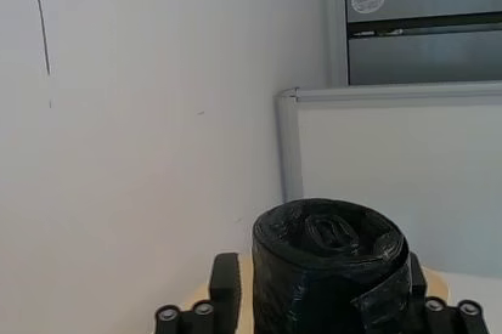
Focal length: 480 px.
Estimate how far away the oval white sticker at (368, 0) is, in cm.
104.7
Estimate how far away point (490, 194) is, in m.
0.76
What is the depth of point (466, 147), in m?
0.74
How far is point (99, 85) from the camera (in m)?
0.45
